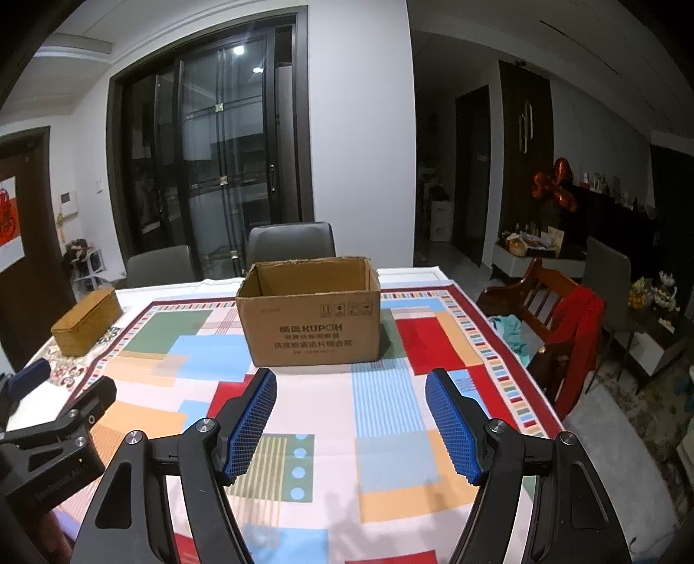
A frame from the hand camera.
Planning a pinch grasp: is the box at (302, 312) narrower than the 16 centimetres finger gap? No
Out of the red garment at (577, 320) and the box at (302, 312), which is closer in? The nearer one is the box.
